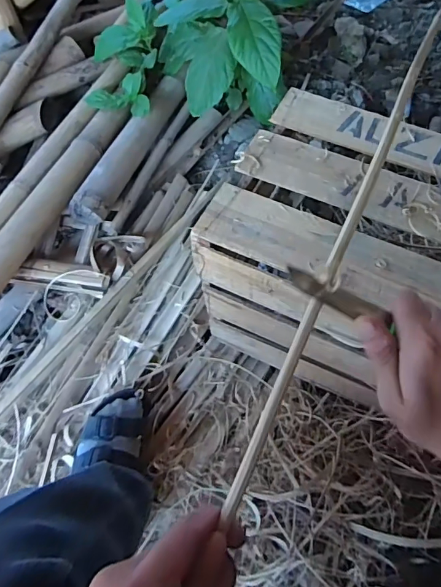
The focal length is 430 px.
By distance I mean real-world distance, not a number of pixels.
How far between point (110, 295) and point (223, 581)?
2.293ft

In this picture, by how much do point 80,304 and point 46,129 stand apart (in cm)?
44.3

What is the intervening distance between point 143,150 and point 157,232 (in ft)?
0.673

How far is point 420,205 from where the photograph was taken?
0.550 meters

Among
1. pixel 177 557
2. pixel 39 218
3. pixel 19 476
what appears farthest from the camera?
pixel 39 218

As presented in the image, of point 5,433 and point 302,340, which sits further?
point 5,433

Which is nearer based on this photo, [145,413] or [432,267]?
[432,267]

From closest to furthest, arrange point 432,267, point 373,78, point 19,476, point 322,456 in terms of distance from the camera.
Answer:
point 432,267 → point 322,456 → point 19,476 → point 373,78

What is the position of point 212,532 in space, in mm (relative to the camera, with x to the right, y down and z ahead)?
(-1, 126, 287)

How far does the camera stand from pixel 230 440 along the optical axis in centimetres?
82.2

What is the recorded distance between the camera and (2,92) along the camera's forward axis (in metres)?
0.995

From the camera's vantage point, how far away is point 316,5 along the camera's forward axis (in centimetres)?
139.4

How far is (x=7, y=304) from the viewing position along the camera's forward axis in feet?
3.133

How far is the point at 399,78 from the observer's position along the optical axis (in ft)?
3.919

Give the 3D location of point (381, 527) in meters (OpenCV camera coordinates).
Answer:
(0.240, 0.319, 0.700)

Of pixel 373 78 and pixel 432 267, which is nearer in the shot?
pixel 432 267

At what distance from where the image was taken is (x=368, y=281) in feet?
1.714

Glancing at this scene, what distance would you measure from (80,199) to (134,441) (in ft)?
1.536

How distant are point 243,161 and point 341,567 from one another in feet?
1.942

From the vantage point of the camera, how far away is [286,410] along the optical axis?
788mm

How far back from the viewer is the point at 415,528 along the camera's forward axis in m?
0.705

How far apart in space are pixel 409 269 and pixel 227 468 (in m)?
0.460

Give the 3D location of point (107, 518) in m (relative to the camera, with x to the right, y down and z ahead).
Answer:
(-0.116, 0.229, 0.568)
